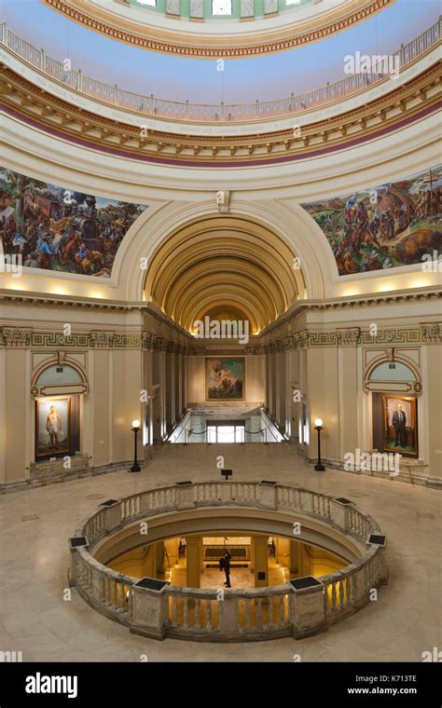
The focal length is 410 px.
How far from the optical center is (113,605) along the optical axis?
251 inches

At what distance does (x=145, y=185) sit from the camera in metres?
15.6

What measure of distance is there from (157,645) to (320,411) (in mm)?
11365

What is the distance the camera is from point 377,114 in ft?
43.7

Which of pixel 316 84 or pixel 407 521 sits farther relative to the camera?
pixel 316 84

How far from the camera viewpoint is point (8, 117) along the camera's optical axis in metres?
12.1

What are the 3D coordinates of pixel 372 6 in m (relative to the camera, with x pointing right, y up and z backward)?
(5.00, 11.47, -13.48)

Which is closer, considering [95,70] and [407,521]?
[407,521]

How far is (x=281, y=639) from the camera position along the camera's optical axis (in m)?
5.80

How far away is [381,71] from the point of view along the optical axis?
44.3 ft

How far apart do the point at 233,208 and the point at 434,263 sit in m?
7.87

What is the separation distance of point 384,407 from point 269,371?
45.9 ft

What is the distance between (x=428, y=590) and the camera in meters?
6.94

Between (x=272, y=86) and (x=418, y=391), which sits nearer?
(x=418, y=391)

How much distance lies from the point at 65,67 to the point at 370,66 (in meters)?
10.4

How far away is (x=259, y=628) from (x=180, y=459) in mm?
11097

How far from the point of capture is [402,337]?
44.9 feet

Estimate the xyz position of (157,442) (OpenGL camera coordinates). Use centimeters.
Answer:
(-300, -418, -1917)

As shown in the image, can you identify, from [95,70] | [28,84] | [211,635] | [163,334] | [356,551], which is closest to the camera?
[211,635]

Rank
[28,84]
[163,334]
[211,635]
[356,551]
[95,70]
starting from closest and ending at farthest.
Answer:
[211,635] < [356,551] < [28,84] < [95,70] < [163,334]

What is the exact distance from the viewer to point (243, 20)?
1554 centimetres

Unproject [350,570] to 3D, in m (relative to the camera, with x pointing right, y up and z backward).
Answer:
(2.08, -3.49, -6.57)

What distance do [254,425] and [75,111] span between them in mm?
22143
